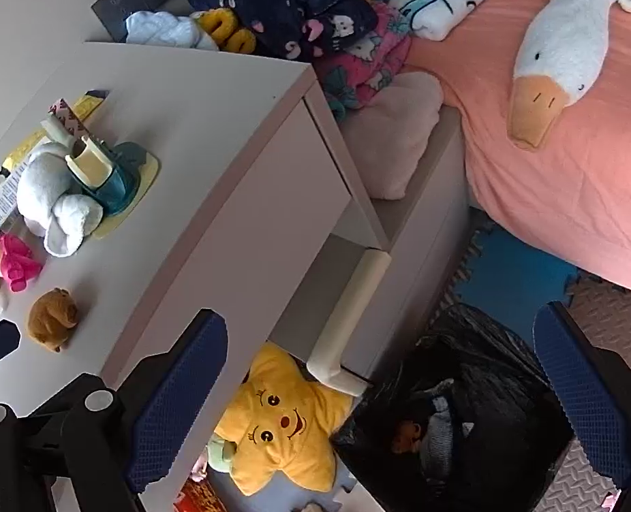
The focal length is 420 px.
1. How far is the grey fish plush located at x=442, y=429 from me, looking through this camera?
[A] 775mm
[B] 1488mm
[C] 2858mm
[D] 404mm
[A] 775mm
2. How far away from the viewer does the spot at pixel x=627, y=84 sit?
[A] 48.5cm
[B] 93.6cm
[A] 48.5cm
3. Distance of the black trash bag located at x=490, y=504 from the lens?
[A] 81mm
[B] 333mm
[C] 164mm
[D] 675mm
[D] 675mm
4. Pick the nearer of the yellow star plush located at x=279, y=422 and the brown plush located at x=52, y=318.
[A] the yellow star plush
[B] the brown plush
[B] the brown plush
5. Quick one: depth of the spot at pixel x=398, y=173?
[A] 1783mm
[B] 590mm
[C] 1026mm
[B] 590mm
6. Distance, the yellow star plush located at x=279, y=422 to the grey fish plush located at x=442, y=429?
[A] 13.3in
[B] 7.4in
[A] 13.3in
